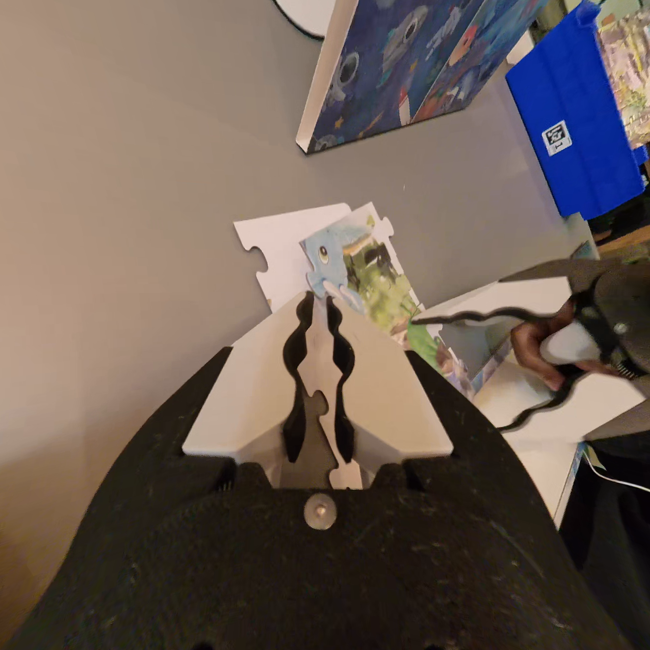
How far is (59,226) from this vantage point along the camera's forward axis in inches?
4.55

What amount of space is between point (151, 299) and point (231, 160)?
9.6 centimetres

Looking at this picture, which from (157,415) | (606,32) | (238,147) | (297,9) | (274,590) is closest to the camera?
(274,590)

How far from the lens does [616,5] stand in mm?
3573

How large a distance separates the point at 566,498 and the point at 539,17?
4.711 meters

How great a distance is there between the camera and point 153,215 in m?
0.136

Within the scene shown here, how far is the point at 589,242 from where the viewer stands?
559 mm

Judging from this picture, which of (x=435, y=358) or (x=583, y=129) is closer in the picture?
(x=435, y=358)

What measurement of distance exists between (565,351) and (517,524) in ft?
0.652

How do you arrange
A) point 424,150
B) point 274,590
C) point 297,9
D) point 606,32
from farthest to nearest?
point 606,32
point 424,150
point 297,9
point 274,590

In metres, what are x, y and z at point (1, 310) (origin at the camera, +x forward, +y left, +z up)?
(0.103, 0.121, 0.005)

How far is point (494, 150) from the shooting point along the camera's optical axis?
0.384 meters

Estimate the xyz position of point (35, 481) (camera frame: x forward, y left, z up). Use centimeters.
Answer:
(10.1, 10.6, -5.7)

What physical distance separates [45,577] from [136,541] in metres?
0.097

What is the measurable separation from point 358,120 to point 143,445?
237mm

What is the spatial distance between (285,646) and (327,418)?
0.136 metres

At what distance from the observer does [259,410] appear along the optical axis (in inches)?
2.91

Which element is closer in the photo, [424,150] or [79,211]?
[79,211]

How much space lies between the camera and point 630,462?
35.7cm

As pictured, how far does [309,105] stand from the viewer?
0.555 ft

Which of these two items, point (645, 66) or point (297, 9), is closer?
point (297, 9)

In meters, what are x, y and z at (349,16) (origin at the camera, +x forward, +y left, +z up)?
(0.131, -0.012, 0.148)

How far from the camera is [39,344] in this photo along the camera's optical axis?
10.7cm
